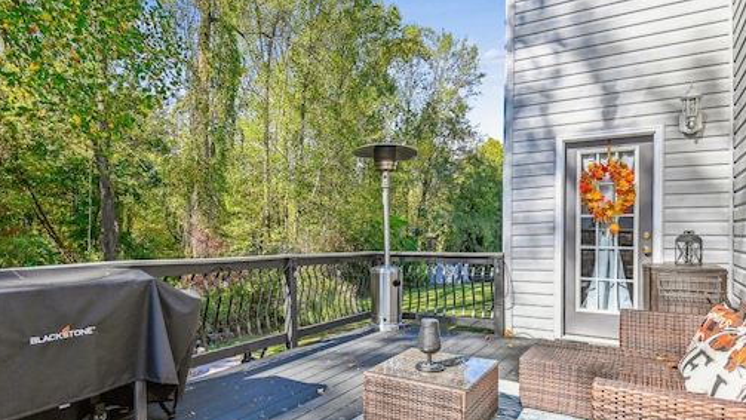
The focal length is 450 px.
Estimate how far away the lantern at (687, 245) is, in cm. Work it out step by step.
Edges: (689, 230), (689, 265)
Real size ≈ 30.6 cm
Size in the image = 265 - 230 = 35 px
Depth = focal length × real size / size in the image = 450 × 30.6 / 35 = 393.4 cm
